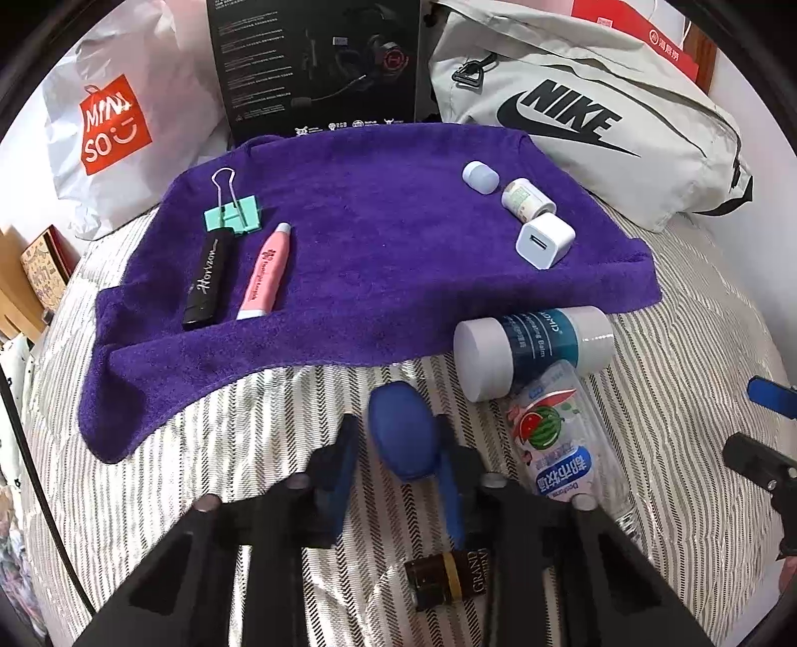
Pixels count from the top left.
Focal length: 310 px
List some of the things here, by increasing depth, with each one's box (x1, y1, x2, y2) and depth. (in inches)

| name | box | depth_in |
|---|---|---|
| small black bottle | [404, 549, 490, 611] | 3.6 |
| clear plastic candy container | [507, 360, 636, 536] | 3.8 |
| pink tube | [237, 222, 291, 320] | 5.8 |
| purple towel | [79, 124, 661, 463] | 7.2 |
| green binder clip | [204, 167, 261, 235] | 7.3 |
| small white bottle | [462, 161, 500, 195] | 8.1 |

